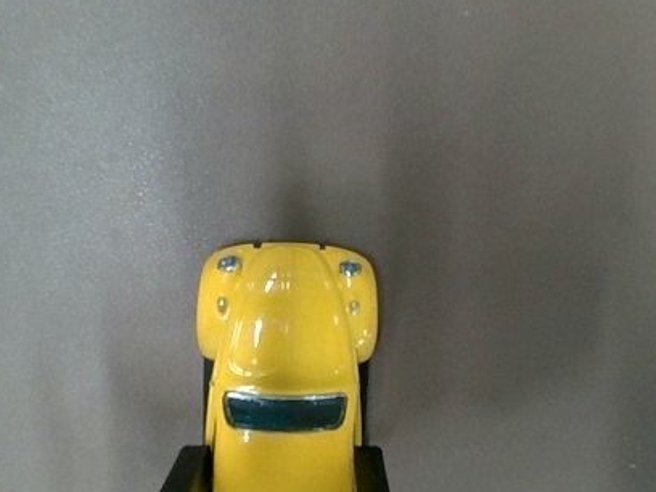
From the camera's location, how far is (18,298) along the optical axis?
17.2cm

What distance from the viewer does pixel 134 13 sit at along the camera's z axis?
0.166 meters

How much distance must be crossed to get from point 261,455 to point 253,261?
4.7cm

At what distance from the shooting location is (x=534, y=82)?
0.177 metres

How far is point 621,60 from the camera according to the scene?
179 mm

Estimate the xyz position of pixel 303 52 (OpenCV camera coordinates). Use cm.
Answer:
(-0.7, -5.3, 17.1)

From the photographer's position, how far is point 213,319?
6.12 inches

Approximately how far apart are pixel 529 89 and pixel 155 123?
0.106m

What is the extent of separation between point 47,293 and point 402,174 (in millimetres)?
105

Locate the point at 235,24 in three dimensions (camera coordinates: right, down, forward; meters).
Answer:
(-0.025, -0.060, 0.169)

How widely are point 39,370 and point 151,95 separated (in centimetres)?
8.4

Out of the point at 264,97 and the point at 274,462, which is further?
the point at 264,97

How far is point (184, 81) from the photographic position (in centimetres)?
16.9

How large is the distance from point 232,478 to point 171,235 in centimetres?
6.7

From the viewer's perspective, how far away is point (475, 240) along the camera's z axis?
0.181 meters

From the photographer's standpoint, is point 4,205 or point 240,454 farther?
point 4,205

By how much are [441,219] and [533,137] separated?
3.5 centimetres

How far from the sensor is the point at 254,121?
0.564 feet

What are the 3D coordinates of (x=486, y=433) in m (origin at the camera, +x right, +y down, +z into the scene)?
(0.048, 0.057, 0.188)

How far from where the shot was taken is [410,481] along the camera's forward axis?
0.188 meters
